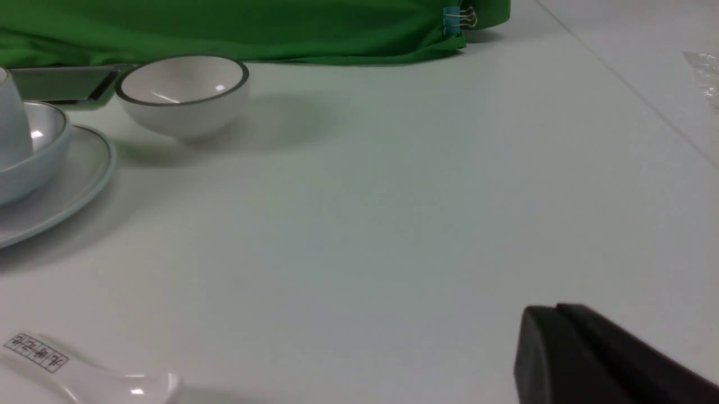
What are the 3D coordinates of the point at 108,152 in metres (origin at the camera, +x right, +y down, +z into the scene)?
(-0.217, -0.049, 0.425)

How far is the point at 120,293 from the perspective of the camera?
32.1cm

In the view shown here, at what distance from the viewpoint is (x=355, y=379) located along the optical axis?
26.9 cm

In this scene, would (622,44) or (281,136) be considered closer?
(281,136)

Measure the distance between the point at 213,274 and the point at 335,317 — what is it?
0.090 meters

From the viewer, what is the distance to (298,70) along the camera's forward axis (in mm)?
604

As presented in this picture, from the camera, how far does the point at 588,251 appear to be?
0.344 m

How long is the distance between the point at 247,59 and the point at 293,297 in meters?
0.404

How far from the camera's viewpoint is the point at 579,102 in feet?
1.717

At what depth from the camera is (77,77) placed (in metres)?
0.569

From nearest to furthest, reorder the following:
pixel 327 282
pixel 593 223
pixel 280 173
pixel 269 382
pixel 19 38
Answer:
pixel 269 382
pixel 327 282
pixel 593 223
pixel 280 173
pixel 19 38

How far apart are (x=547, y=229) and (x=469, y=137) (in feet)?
0.460

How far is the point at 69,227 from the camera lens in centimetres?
37.3

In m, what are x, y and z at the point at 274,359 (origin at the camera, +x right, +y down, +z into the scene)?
(-0.052, 0.081, 0.279)

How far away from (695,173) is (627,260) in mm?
137

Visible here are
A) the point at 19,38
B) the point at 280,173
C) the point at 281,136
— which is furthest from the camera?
the point at 19,38

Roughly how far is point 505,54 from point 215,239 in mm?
443

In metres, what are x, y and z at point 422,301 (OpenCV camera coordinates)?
(0.032, 0.055, 0.311)

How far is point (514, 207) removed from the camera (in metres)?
0.384

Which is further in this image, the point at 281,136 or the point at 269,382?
the point at 281,136

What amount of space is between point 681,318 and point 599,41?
478 millimetres

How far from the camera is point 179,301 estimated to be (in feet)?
1.033

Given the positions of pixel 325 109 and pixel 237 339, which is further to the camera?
pixel 325 109
